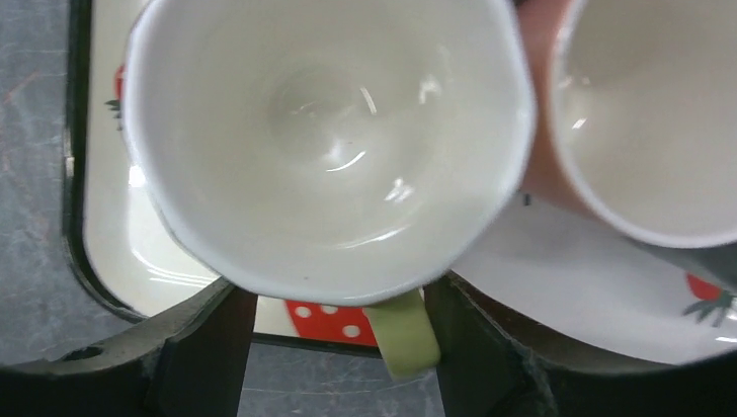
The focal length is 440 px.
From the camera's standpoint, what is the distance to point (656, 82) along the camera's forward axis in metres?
0.147

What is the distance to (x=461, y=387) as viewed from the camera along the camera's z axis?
10.4 centimetres

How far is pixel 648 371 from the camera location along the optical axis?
4.4 cm

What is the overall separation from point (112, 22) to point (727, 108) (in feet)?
0.730

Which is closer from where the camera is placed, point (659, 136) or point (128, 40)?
point (659, 136)

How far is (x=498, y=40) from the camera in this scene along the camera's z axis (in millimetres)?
91

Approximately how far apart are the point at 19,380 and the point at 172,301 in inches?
7.00

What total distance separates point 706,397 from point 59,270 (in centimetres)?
24.3

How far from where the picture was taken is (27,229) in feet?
0.646

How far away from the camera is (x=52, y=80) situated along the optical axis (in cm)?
18.6

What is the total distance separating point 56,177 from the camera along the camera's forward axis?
0.194 meters

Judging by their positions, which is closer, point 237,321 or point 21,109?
point 237,321

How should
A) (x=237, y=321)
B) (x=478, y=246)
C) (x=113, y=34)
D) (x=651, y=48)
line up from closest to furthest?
1. (x=237, y=321)
2. (x=651, y=48)
3. (x=113, y=34)
4. (x=478, y=246)

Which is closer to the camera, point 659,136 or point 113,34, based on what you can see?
point 659,136

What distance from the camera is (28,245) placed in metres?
0.198

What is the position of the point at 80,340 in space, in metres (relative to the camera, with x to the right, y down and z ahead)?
(-0.146, 0.067, 0.210)

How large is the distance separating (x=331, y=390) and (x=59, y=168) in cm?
17.3

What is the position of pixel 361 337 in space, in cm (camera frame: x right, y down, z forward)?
(-0.3, 6.3, 21.3)

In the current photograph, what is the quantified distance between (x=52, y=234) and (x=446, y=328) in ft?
0.629

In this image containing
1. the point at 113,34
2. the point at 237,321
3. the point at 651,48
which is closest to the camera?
the point at 237,321

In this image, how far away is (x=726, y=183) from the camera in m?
0.124

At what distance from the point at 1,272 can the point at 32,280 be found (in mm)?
15

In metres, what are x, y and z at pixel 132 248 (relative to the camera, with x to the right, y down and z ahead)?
(-0.112, 0.019, 0.200)
